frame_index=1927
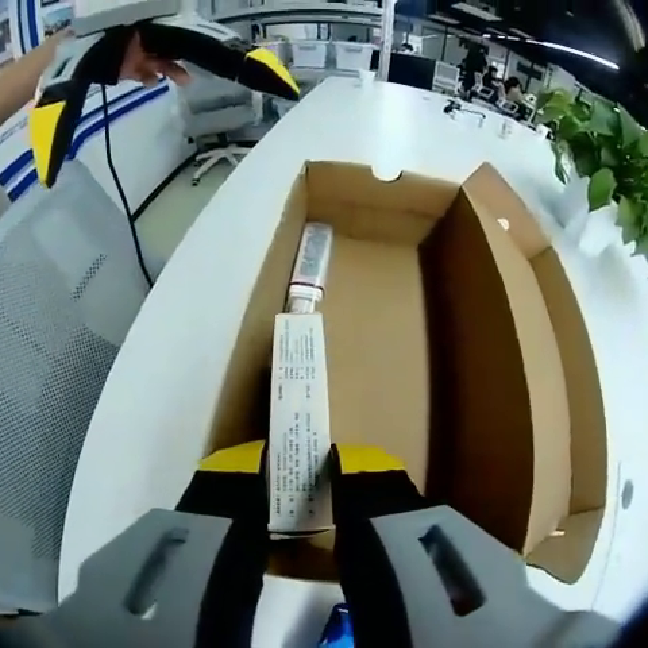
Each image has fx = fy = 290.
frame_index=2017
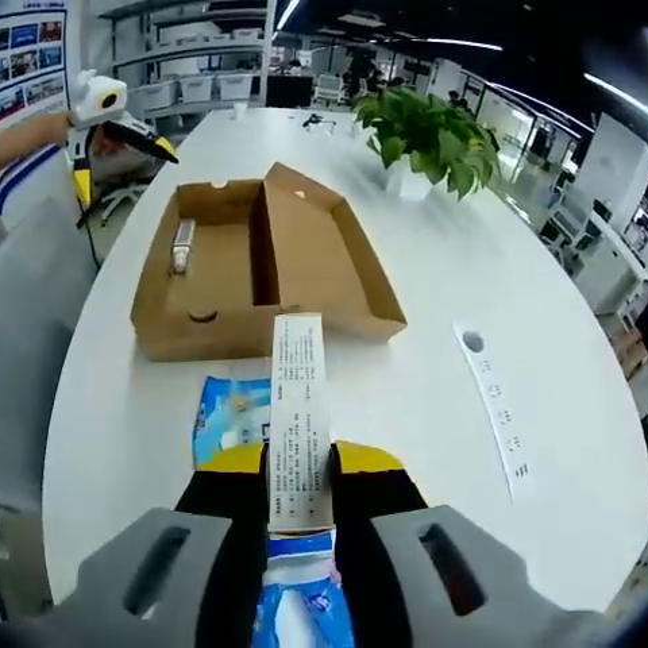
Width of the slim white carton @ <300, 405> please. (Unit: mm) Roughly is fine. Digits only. 27
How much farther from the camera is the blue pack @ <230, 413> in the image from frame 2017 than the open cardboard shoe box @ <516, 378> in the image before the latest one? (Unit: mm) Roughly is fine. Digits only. 126
